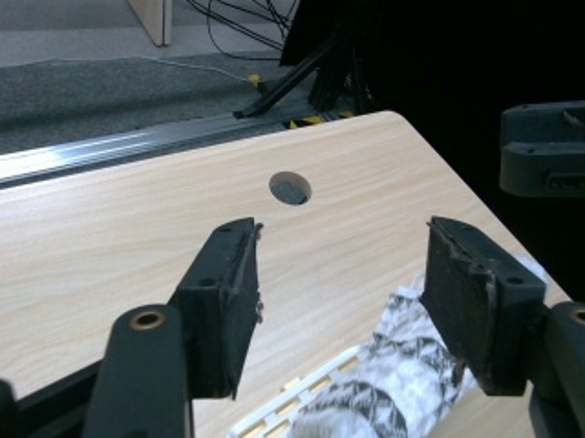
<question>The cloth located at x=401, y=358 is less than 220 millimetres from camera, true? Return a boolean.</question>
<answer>true</answer>
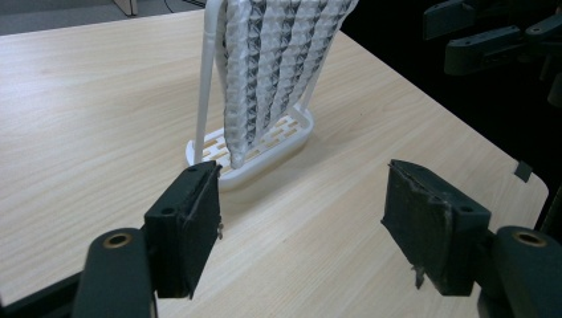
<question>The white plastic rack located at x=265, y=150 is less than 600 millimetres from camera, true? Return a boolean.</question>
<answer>true</answer>
